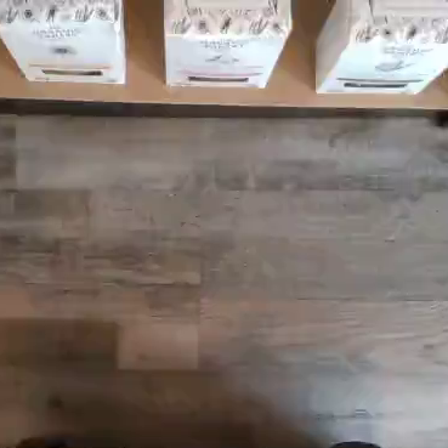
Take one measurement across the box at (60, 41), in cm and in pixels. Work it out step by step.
True size ≈ 12.7 cm
Edges: (4, 41), (124, 41)
Size in the image = 124 - 4 = 120 px
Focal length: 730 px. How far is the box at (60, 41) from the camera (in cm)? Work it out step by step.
Depth = focal length · true size / size in the image = 730 · 12.7 / 120 = 77.3 cm
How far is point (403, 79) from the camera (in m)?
0.819
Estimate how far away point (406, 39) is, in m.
0.702
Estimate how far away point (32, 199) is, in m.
0.969
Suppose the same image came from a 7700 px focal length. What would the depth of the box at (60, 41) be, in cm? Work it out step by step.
Depth = focal length · true size / size in the image = 7700 · 12.7 / 120 = 814.9 cm
